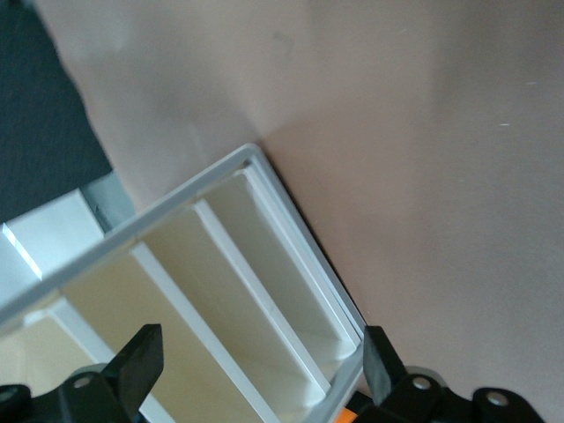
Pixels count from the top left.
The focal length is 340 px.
Input: Of the two, the spot at pixel column 312, row 27 and the spot at pixel column 260, row 166, which one is farther back?
A) the spot at pixel column 260, row 166
B) the spot at pixel column 312, row 27
Output: A)
Input: Of the two, the spot at pixel column 88, row 20 and the spot at pixel column 162, row 277, which one is farther back?
A) the spot at pixel column 162, row 277
B) the spot at pixel column 88, row 20
Output: B)
Input: Of the two, the spot at pixel column 65, row 274 and the spot at pixel column 167, row 148, which one is farther back?
A) the spot at pixel column 65, row 274
B) the spot at pixel column 167, row 148
Output: B)
Input: Determine the distance from the spot at pixel column 516, row 146 to the spot at pixel column 312, row 27.
A) 5.7 centimetres
B) 16.1 centimetres
C) 9.6 centimetres
Output: B)
Input: How far is the spot at pixel column 516, row 146 from where the picture was taken?
A) 20.6 centimetres
B) 42.9 centimetres
C) 9.9 centimetres
D) 89.2 centimetres
Output: A)
Input: Not the pixel distance, the real one: how far is the spot at pixel column 65, row 274 from the spot at pixel column 260, row 166?
A) 12.8 centimetres
B) 19.6 centimetres
C) 8.4 centimetres
D) 29.8 centimetres
Output: B)
